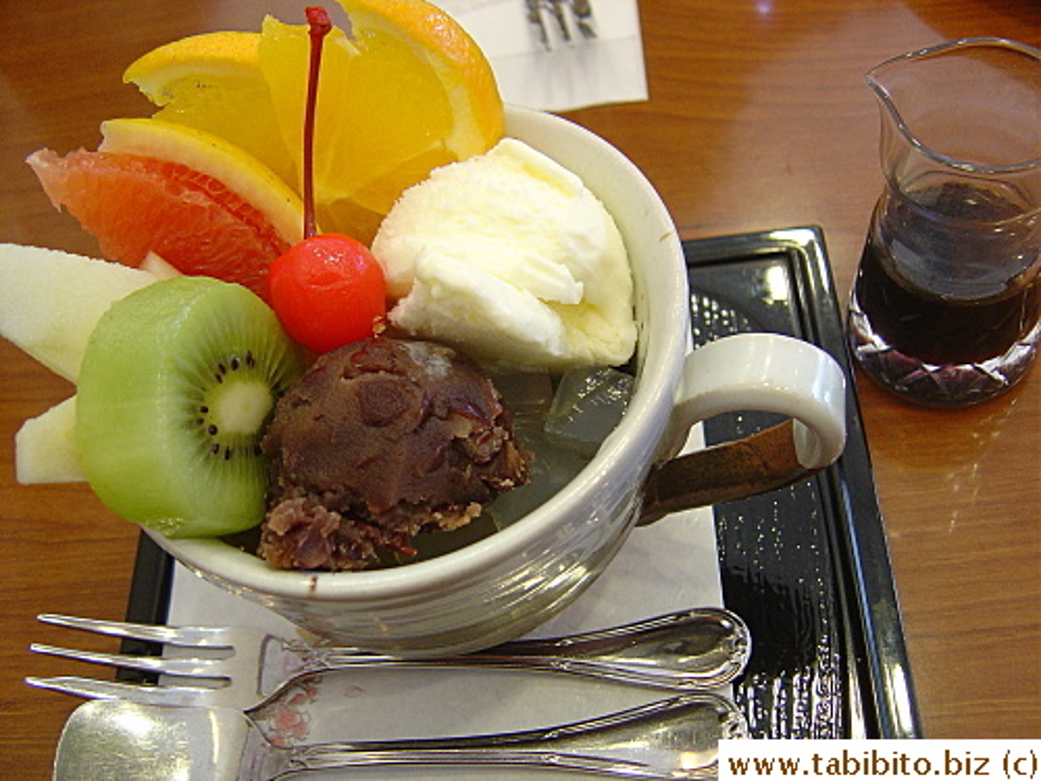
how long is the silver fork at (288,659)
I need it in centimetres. 15
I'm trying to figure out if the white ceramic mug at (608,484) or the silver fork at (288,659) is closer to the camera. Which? white ceramic mug
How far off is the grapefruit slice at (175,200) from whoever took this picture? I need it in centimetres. 27
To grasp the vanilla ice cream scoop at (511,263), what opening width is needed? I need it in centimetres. 5
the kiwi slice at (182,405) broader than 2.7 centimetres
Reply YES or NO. YES.
